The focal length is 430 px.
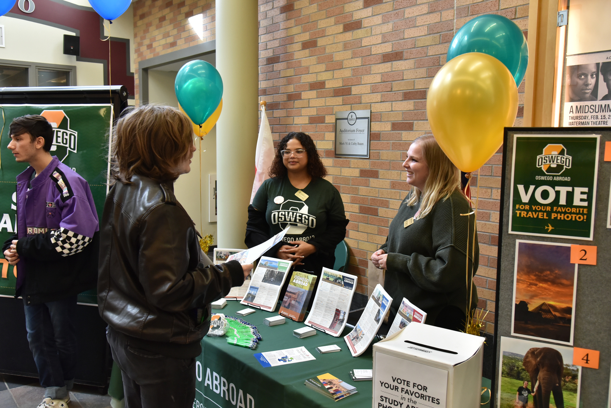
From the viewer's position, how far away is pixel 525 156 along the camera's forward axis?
1205mm

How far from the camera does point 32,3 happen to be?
5.88m

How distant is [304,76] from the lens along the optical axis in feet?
12.8

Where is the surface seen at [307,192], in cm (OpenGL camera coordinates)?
(1, 7, -252)

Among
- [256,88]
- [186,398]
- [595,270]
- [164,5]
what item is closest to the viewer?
[595,270]

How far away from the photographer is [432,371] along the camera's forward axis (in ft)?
3.41

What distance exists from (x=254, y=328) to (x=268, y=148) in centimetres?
203

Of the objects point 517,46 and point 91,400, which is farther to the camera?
point 91,400

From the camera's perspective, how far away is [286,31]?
4.04m

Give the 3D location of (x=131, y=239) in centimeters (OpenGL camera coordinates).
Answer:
(-51, -10, -125)

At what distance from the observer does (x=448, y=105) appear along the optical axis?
1.32 meters

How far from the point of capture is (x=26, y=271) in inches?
92.5

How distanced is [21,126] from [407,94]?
2438 millimetres

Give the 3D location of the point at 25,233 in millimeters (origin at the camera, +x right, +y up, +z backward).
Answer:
(-1557, -164, -2383)

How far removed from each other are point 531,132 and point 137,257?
1.19 metres

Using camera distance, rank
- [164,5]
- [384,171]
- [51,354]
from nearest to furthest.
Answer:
[51,354], [384,171], [164,5]

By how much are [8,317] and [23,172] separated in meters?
1.07

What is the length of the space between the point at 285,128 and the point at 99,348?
2472 mm

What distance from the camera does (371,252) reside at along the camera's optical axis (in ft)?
11.6

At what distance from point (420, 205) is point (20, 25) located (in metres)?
6.42

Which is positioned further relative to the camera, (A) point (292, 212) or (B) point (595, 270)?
(A) point (292, 212)

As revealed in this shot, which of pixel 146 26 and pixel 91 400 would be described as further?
pixel 146 26

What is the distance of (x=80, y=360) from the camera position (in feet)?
8.95
